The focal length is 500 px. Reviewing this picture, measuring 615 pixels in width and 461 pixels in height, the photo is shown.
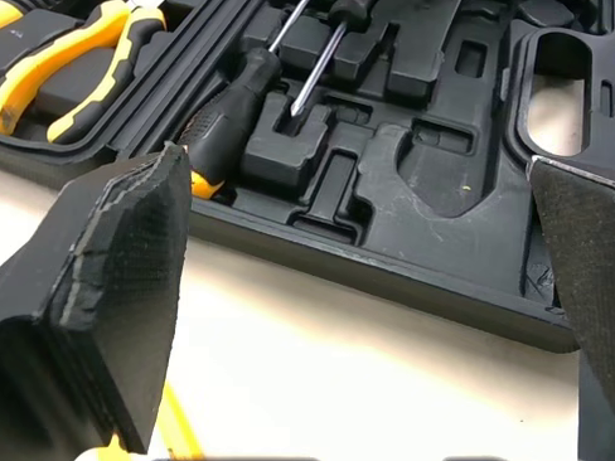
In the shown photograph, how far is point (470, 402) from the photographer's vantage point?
0.156 m

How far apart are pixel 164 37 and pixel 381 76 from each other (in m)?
0.105

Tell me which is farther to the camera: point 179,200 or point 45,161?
point 45,161

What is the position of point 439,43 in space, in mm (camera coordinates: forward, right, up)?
(238, 66, 94)

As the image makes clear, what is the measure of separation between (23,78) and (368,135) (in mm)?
151

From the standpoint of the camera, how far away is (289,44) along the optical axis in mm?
235

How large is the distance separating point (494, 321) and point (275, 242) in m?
0.077

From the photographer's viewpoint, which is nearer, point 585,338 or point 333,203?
point 585,338

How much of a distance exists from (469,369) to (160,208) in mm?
123

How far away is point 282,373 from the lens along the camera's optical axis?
16.3cm

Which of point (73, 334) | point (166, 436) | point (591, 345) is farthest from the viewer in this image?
point (166, 436)

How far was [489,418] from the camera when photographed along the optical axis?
0.153 meters

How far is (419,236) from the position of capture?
0.171 meters

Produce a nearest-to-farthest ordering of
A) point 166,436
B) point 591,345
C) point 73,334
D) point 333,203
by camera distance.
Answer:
1. point 73,334
2. point 591,345
3. point 166,436
4. point 333,203

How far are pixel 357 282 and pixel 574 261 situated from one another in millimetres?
95

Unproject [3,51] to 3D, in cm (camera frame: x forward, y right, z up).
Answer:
(22.4, -13.9, 8.2)

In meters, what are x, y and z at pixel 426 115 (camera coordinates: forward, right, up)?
(0.223, 0.055, 0.054)

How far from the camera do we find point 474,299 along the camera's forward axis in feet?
0.501

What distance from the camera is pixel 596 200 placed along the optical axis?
0.074m

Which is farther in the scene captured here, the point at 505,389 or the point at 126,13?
the point at 126,13

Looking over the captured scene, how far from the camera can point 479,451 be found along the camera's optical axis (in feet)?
0.485

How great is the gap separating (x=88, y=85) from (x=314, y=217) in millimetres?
116

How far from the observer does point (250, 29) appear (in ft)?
0.792
